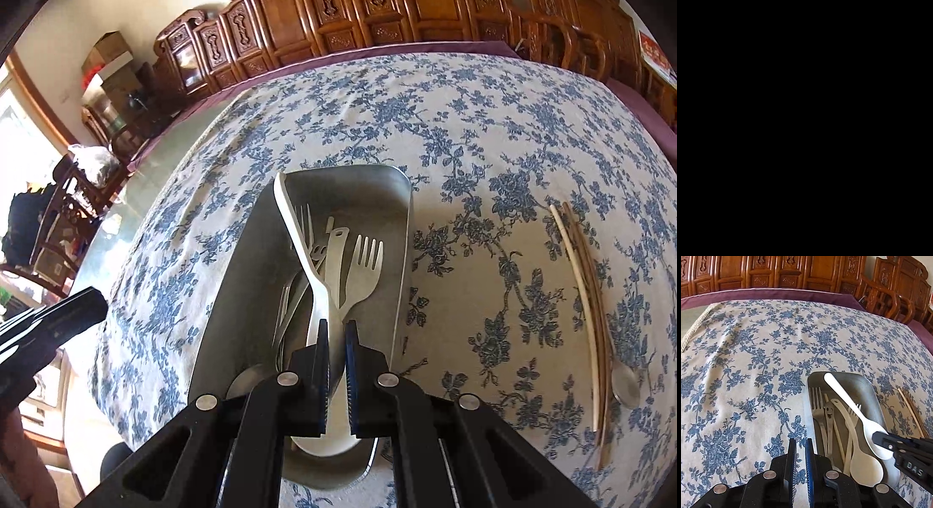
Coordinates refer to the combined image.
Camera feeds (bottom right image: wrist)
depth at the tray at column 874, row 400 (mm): 268
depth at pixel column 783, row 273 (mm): 1037
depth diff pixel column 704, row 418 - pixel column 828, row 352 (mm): -170
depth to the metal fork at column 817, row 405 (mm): 285
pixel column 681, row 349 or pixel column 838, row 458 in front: pixel column 838, row 458
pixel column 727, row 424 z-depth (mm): 240
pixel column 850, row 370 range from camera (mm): 379
